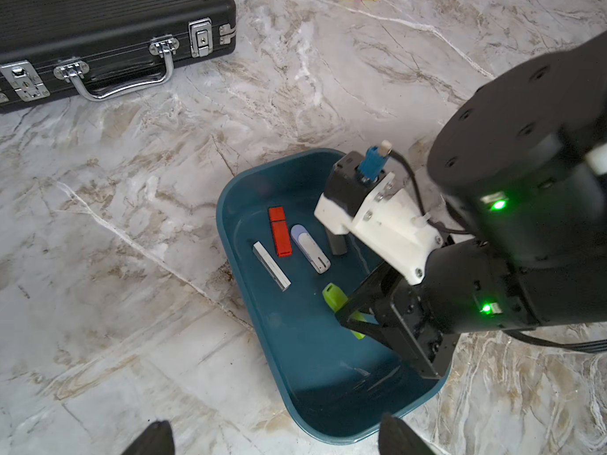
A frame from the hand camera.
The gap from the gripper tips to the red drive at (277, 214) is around 0.256 meters.
